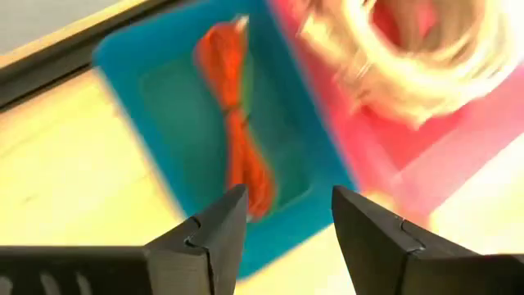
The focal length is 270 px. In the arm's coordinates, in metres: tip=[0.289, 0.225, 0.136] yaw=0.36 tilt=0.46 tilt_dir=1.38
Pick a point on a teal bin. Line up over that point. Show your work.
Teal bin: at (144, 60)
Going straight down, the gripper lands at: (239, 177)
Offset right in the picture ≈ -0.079 m
Offset up in the picture ≈ 0.095 m
Picture right, in the arm's axes = (cos(yaw), sin(yaw)) = (cos(0.36), sin(0.36)) = (0.936, 0.352)
Picture up, in the arm's axes = (-sin(yaw), cos(yaw)) = (-0.352, 0.936)
Move = offset right × picture right + offset up × picture up = -0.079 × (0.936, 0.352) + 0.095 × (-0.352, 0.936) = (-0.107, 0.061) m
Target = tip + move = (0.289, 0.225) + (-0.107, 0.061) = (0.182, 0.286) m
Length of the move = √((-0.107)² + 0.061²) = 0.123 m
Lined up before moving (within 0.02 m)? 0.123 ≥ 0.02, so no
